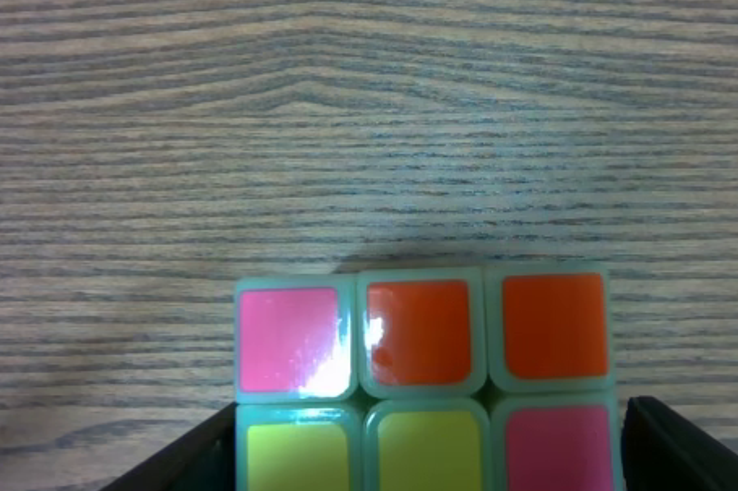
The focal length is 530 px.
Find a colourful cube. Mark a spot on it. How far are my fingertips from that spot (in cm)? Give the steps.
Where the fingertips would meet: at (438, 427), depth ≈ 9.5 cm
Colourful cube: at (429, 441), depth ≈ 7.3 cm
Ahead = object depth - fingertip depth = 7.3 - 9.5 = -2.2 cm
Right of the fingertips ≈ -0.1 cm
Down from the fingertips ≈ -0.6 cm
Total distance = √(ahead² + right² + down²) = √((-2.2)² + (-0.1)² + (-0.6)²) = 2.3 cm
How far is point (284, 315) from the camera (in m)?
0.075
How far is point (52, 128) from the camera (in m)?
0.138
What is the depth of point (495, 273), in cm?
7.6
